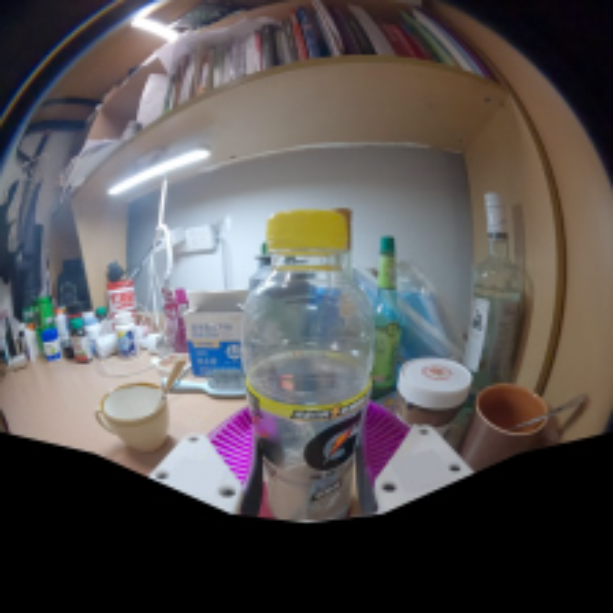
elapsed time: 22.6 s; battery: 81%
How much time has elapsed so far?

22.6 seconds

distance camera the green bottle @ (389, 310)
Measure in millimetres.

332 mm.

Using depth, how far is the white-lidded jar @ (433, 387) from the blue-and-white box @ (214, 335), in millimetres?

367 mm.

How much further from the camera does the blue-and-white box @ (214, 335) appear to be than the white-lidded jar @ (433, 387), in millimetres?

226 mm.

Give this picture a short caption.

A gripper at a clear bottle on a cluttered desk.

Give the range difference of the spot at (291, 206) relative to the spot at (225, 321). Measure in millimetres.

183 mm.

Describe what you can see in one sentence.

A clear plastic bottle is between the gripper's jaws in front of a cluttered desk with cups, bottles and a box, below a shelf of books.

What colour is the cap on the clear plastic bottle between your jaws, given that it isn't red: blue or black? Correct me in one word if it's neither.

Yellow

